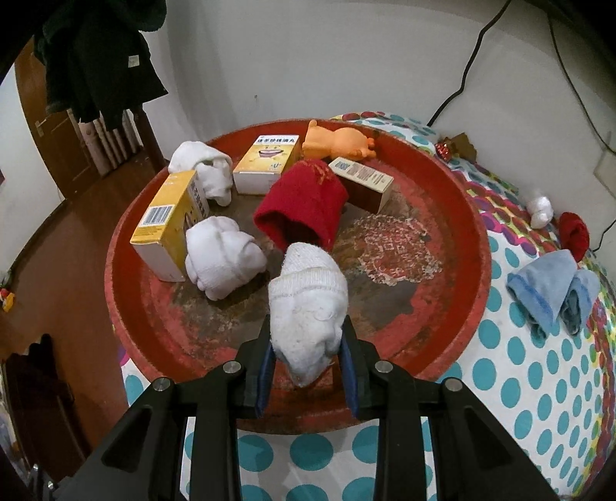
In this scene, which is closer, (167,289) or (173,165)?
(167,289)

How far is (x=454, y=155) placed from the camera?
293 millimetres

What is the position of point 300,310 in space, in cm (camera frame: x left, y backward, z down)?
(0.3, -10.3, 2.1)

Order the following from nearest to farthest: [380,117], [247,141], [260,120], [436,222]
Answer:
[436,222]
[247,141]
[380,117]
[260,120]

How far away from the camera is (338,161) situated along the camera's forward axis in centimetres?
22.2

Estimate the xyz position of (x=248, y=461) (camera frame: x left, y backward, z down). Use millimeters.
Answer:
(35, -102, 120)

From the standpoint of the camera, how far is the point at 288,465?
0.101 m

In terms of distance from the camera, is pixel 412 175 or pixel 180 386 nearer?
pixel 180 386

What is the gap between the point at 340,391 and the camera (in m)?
0.124

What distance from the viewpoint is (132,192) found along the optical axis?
140.8 centimetres

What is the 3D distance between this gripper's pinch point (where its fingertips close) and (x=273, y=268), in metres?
0.068

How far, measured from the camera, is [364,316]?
0.158 m

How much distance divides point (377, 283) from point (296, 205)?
3.32 inches

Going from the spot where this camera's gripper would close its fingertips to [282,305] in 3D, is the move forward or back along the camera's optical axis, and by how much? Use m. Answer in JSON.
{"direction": "back", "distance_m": 0.023}

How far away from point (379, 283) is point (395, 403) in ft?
0.390

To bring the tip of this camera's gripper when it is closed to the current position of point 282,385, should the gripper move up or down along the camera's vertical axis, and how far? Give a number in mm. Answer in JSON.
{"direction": "down", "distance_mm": 39}

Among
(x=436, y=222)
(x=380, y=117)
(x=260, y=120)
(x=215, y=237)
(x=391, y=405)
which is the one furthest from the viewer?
(x=260, y=120)

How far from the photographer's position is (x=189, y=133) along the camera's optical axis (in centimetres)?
90.6

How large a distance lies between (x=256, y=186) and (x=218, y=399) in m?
0.206

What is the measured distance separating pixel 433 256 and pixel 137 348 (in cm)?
22.8

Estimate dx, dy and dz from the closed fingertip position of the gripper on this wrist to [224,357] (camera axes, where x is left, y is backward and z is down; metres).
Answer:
(0.056, -0.013, 0.027)

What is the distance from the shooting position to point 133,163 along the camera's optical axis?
171.8cm

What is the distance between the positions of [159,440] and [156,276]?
159mm

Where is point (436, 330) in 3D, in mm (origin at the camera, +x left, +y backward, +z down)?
(-88, -140, 47)

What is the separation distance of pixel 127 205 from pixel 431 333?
1.873 m

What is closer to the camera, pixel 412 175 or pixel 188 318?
pixel 188 318

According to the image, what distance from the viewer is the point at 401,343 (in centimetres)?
14.3
